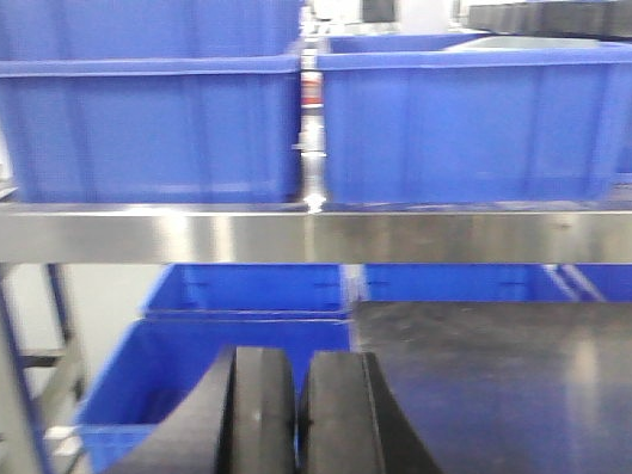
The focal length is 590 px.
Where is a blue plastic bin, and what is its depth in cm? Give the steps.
Pixel: (429, 124)
Edge pixels: (325, 118), (625, 118)
Apparent size = 625 - 325 = 300 px
Real size: about 31.9 cm
Distance = focal length * real size / apparent size = 590 * 31.9 / 300 = 62.7 cm
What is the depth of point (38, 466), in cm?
80.6
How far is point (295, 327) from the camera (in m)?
1.126
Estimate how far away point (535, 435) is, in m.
0.448
